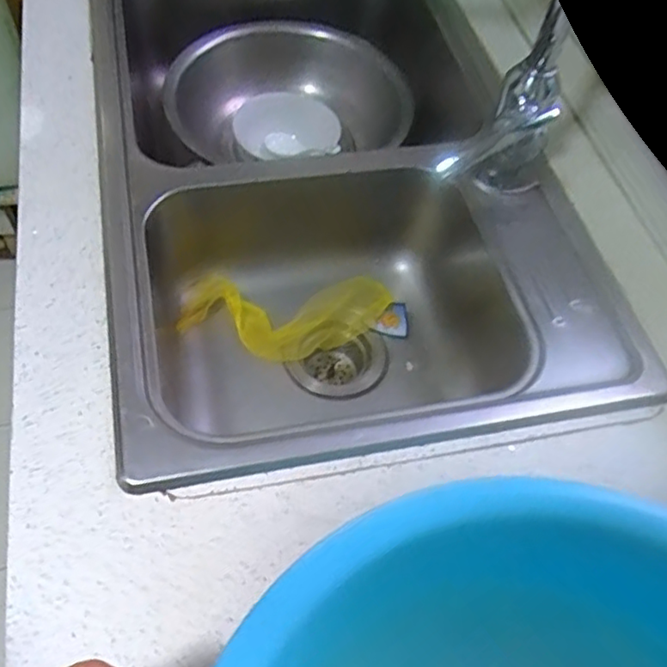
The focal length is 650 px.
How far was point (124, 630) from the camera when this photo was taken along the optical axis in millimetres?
397

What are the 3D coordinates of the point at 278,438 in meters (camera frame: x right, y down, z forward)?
(-0.041, 0.078, 0.478)

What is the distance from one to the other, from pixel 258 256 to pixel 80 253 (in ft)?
0.682

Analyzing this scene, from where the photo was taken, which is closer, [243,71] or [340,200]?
[340,200]

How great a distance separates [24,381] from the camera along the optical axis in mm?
483

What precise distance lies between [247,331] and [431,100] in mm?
351

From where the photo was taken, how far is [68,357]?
497 millimetres

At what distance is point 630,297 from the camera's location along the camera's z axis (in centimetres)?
57.6

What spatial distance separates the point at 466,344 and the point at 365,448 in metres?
0.287

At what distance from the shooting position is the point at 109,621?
39.9cm

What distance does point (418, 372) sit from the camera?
2.219 ft

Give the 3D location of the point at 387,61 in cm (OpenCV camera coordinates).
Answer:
(6.7, -34.5, 84.3)

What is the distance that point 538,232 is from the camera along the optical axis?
614 mm

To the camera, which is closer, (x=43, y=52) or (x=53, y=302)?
(x=53, y=302)

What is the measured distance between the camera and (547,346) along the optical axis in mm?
546

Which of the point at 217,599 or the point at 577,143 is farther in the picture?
the point at 577,143

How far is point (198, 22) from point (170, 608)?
77.2 cm

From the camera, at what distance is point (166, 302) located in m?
0.670

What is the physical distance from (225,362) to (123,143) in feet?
0.764

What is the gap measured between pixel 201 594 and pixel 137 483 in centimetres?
8.8

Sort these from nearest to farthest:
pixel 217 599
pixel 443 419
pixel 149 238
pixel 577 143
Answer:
pixel 217 599, pixel 443 419, pixel 149 238, pixel 577 143

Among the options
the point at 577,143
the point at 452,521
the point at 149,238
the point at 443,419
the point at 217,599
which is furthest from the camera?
the point at 577,143

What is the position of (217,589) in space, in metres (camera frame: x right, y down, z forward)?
(-0.076, 0.167, 0.418)
